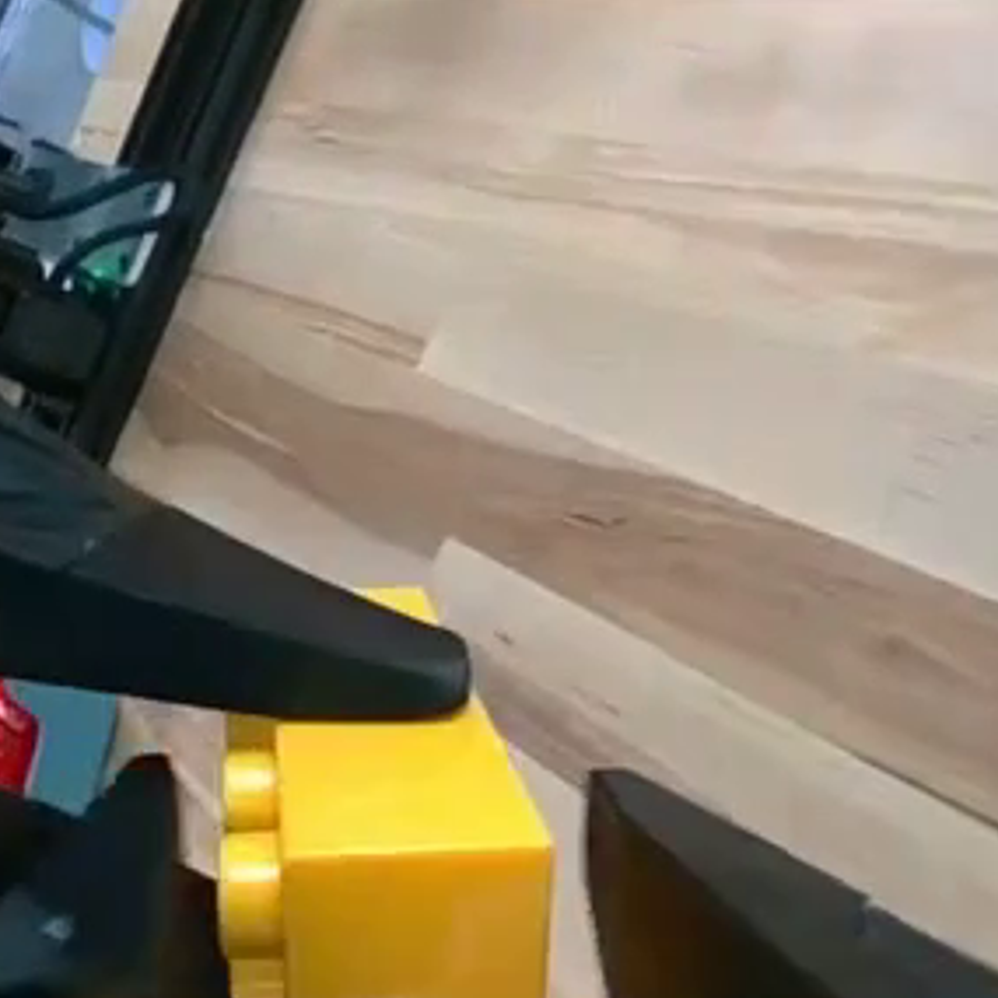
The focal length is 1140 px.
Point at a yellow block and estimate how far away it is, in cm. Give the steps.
Pixel: (404, 901)
Opposite edges: (246, 963), (543, 949)
Apparent size = √((543 - 246)² + (963 - 949)²) = 297 px
Real size ≈ 2.3 cm
Distance from the camera = focal length · real size / apparent size = 1140 · 2.3 / 297 = 8.8 cm
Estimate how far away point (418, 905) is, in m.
0.083
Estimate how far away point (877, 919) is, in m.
0.075
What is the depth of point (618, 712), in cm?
30.5
